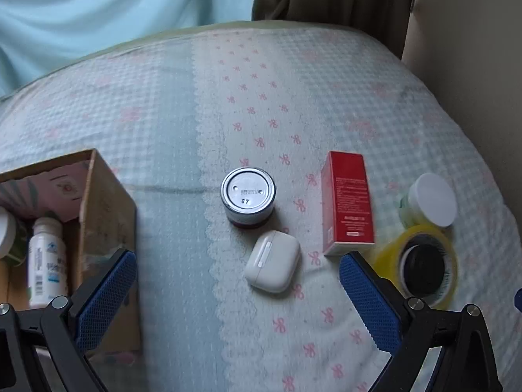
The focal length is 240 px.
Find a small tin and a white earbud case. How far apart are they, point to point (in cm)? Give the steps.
Small tin: at (248, 196), depth ≈ 24.0 cm
White earbud case: at (272, 267), depth ≈ 22.0 cm
Offset in the image plane ≈ 7.1 cm
Depth offset = 24.0 - 22.0 = 2.0 cm
Distance = √(offset in the image plane² + depth offset²) = √(7.1² + 2.0²) = 7.4 cm
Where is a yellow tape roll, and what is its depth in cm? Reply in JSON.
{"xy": [417, 263], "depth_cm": 18.3}
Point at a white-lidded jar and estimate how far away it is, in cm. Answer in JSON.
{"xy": [431, 204], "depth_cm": 21.5}
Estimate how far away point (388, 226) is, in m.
0.25
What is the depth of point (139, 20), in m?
0.60
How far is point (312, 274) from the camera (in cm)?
22.7
